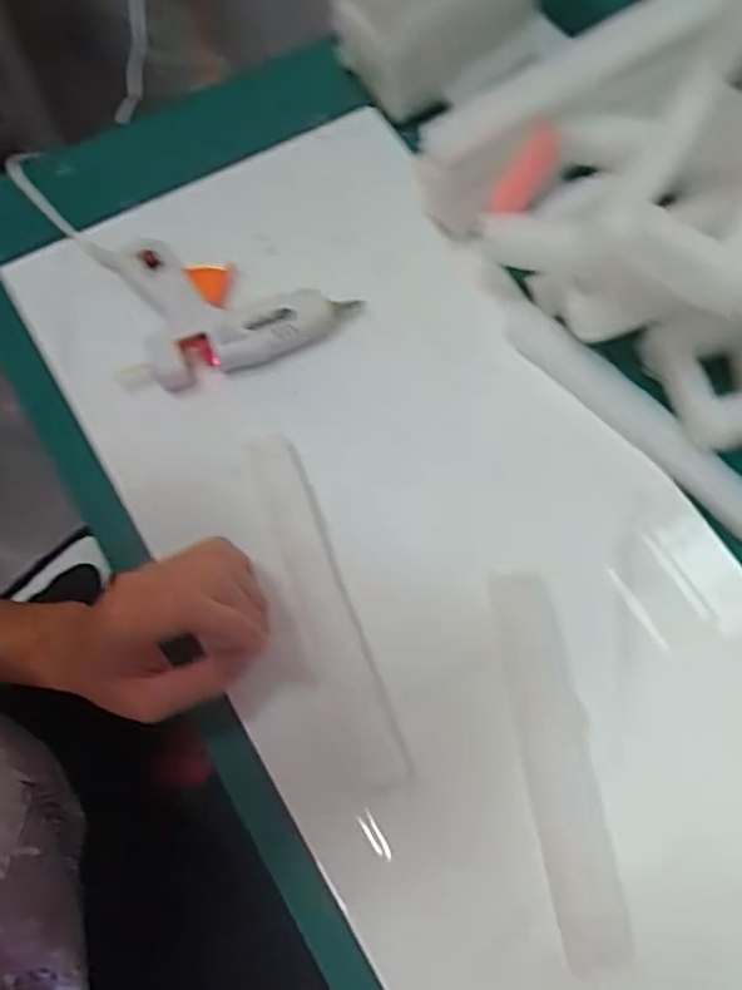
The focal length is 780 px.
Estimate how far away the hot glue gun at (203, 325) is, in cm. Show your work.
Endpoints: (82, 240), (344, 318)
Real size ≈ 17.9 cm
Size in the image = √((344 - 82)² + (318 - 240)²) = 273 px
Distance = focal length × real size / size in the image = 780 × 17.9 / 273 = 51.1 cm
